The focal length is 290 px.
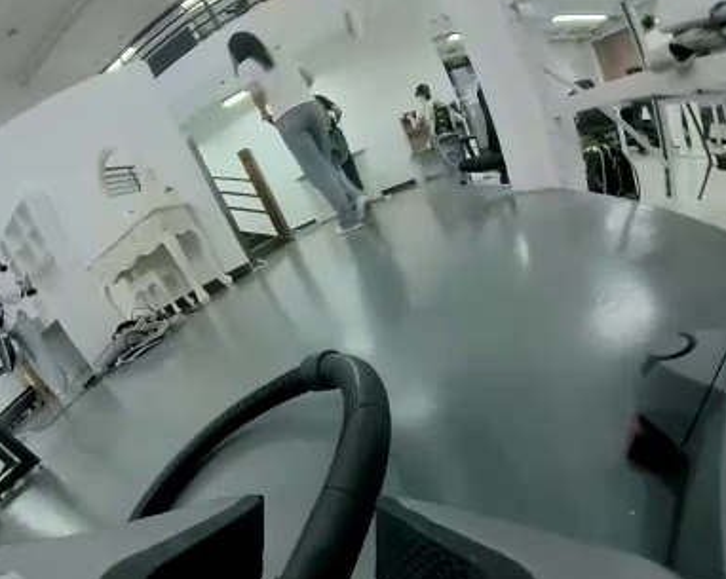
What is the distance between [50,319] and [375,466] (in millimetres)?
3334

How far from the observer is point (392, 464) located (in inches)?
10.02

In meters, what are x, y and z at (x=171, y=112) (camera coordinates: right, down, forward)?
(-1.417, -1.484, 1.885)

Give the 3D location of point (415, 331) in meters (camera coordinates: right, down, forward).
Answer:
(0.088, 0.068, 0.481)

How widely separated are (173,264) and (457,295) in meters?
2.242

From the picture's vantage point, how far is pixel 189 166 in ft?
6.584

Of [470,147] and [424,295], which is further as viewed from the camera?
[470,147]

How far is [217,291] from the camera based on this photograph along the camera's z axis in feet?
7.204

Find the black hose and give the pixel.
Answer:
[352,433]

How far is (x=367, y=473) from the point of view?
130mm

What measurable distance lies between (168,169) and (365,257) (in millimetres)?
1957

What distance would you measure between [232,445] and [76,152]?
3.125 metres

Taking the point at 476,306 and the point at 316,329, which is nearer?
the point at 476,306

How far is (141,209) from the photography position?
1.980 m

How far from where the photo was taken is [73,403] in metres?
1.071

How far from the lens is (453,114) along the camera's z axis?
3480 mm

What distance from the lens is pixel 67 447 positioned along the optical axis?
56.2cm

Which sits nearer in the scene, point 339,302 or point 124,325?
point 339,302
